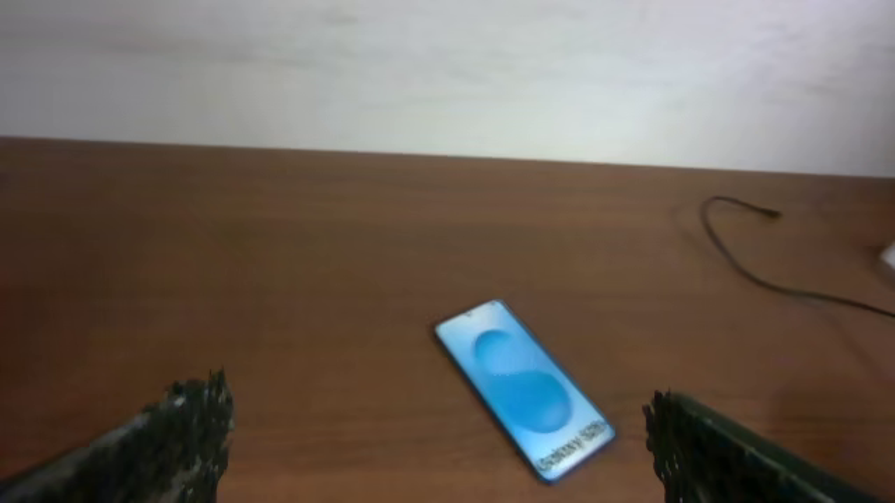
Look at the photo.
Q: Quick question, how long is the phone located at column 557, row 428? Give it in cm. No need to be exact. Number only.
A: 15
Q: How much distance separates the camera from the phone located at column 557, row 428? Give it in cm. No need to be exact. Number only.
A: 35
